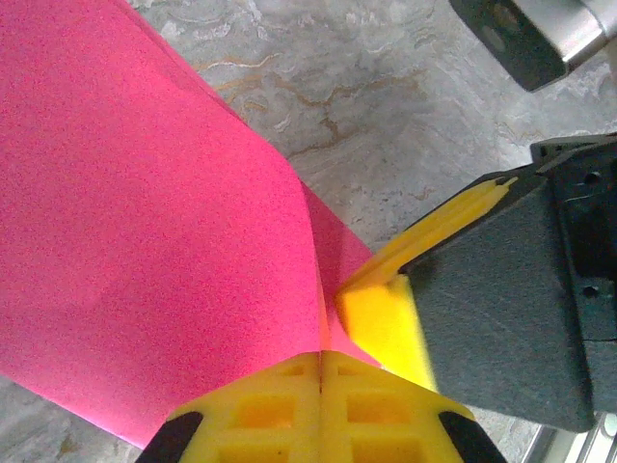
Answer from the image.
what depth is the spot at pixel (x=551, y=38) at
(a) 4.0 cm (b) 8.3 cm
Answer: (b)
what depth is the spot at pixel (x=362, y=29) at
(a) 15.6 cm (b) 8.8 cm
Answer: (a)
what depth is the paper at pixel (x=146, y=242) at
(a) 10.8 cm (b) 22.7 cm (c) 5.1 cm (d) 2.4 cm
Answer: (a)
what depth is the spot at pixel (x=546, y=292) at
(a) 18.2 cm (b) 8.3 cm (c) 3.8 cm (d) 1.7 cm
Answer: (b)
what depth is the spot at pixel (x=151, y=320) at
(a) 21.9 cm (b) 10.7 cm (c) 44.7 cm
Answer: (b)
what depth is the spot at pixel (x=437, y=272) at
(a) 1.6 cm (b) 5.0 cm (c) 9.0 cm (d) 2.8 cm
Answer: (c)
